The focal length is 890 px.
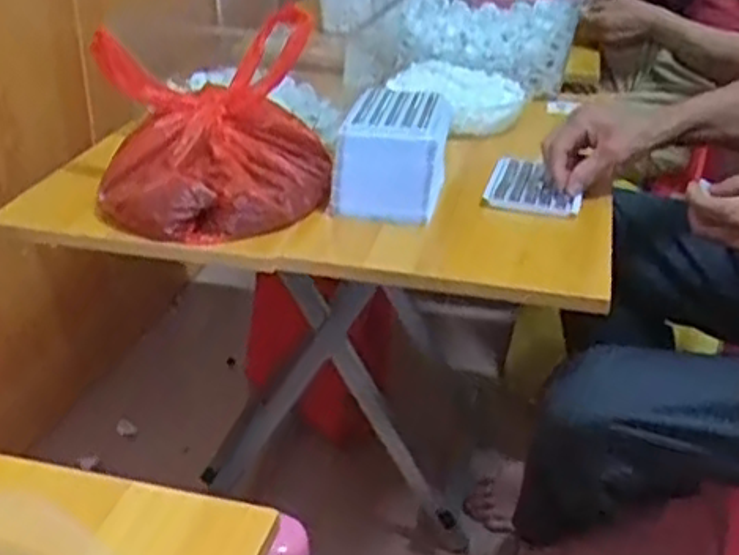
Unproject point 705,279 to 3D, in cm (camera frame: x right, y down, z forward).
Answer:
(38.6, 0.3, 102.5)

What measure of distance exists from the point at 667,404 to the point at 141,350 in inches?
44.39

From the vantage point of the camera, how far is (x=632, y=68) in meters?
1.461

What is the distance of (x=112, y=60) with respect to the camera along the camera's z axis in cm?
88.3

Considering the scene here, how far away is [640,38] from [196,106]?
796 millimetres

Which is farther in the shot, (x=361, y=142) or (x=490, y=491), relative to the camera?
(x=490, y=491)

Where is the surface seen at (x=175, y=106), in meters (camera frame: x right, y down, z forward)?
(-0.198, -0.175, 0.912)

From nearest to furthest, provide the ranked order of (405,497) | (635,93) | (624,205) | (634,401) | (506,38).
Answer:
(634,401) < (624,205) < (405,497) < (506,38) < (635,93)

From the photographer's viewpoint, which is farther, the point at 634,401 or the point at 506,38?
the point at 506,38

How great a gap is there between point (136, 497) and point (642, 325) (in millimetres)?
771

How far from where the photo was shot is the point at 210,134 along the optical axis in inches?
34.81

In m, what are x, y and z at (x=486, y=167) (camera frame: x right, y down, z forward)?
(0.145, -0.136, 1.109)

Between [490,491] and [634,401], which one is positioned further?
[490,491]

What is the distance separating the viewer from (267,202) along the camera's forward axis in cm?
83.7

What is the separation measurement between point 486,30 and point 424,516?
0.718 m

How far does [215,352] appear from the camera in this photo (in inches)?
69.14

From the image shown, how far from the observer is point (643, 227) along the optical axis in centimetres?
104.8

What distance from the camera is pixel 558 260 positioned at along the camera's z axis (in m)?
0.958

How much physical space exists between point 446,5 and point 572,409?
0.822m

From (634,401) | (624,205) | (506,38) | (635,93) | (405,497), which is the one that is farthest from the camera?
(635,93)

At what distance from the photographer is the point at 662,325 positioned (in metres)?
1.107

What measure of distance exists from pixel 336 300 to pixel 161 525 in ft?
1.778

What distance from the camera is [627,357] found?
2.608 ft
